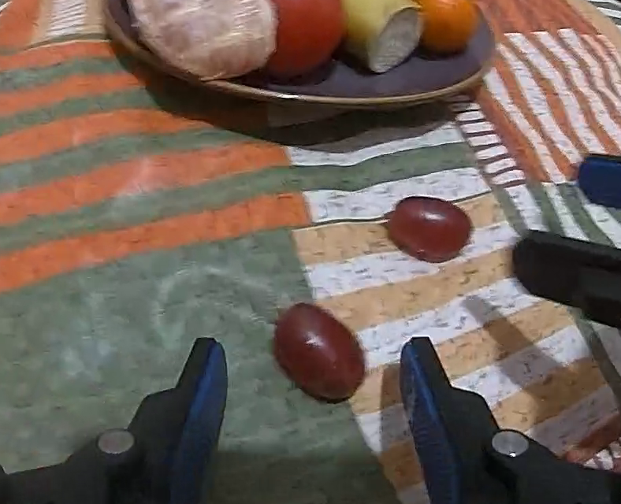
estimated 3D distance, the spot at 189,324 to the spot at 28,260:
5.7 centimetres
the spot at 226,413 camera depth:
12.2 centimetres
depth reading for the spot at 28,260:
13.3 centimetres
